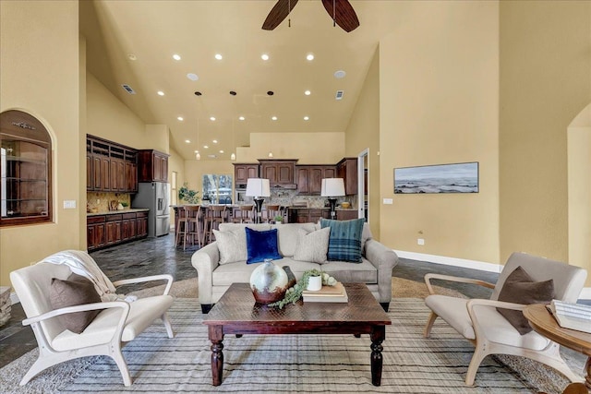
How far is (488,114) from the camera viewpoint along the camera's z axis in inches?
173

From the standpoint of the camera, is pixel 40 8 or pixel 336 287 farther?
pixel 40 8

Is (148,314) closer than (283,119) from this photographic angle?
Yes

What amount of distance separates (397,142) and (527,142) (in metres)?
2.00

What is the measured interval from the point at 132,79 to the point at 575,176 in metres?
9.20

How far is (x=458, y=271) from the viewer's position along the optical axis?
4340mm

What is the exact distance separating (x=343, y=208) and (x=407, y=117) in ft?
10.2

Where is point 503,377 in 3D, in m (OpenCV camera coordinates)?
(1.46, 1.27, 1.77)

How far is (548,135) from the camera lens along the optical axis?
11.5 feet

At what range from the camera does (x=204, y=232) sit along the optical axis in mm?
6203

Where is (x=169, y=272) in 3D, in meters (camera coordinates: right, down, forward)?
(-2.16, 1.30, 4.32)

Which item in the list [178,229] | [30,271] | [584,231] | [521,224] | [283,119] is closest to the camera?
[30,271]

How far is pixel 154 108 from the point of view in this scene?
26.4ft

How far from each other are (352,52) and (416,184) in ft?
10.9

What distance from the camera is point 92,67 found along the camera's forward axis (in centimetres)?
643

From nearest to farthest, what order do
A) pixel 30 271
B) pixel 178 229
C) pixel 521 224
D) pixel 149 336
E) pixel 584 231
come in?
pixel 30 271 → pixel 149 336 → pixel 584 231 → pixel 521 224 → pixel 178 229

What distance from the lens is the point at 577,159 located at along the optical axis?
10.7ft

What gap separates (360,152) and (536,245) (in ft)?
13.9

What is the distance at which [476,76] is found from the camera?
14.7 feet

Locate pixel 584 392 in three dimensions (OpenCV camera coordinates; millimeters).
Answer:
(1499, 1014, 1310)

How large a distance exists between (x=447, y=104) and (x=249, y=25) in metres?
4.23

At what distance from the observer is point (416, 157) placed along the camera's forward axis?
5027 mm

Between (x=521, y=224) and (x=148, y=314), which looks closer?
(x=148, y=314)
